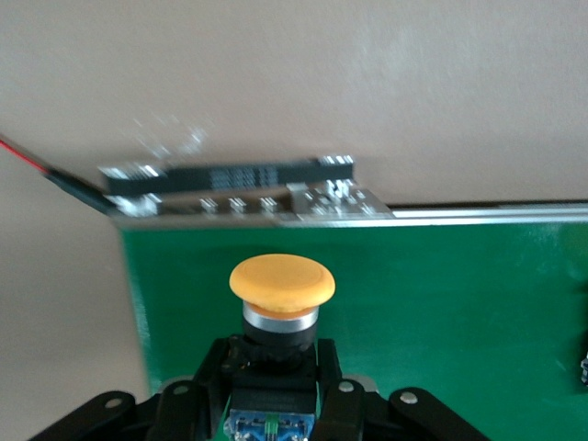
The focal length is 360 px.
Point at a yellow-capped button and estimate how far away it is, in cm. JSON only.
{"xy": [280, 284], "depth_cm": 13.0}
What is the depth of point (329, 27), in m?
0.206
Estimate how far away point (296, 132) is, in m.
0.223
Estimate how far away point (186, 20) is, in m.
0.201
